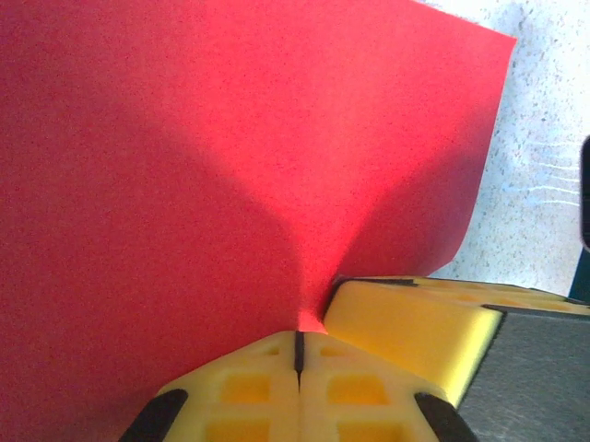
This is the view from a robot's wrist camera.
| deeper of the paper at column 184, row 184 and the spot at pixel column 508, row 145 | the spot at pixel column 508, row 145 |
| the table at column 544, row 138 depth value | 9.4 inches |
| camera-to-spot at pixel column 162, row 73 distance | 2.5 inches |
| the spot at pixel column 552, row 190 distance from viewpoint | 11.2 inches |
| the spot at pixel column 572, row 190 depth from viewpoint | 13.5 inches |
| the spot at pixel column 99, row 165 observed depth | 2.4 inches |
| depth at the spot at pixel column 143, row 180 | 2.6 inches |
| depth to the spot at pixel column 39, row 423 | 2.4 inches |
